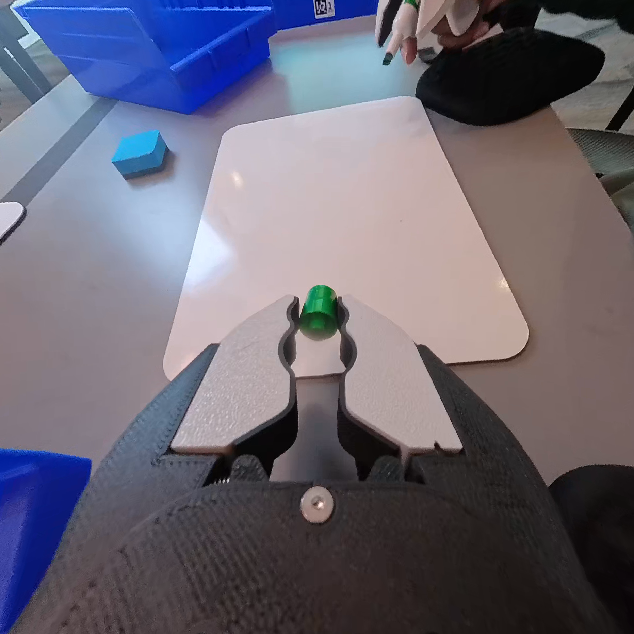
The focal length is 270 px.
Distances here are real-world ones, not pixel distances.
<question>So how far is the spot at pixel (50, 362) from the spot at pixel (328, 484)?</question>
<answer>0.245 metres</answer>
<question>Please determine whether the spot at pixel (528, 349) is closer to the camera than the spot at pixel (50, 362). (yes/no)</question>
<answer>yes</answer>
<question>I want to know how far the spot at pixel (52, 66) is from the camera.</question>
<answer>3.232 metres</answer>
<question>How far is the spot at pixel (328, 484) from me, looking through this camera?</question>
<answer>0.053 metres</answer>
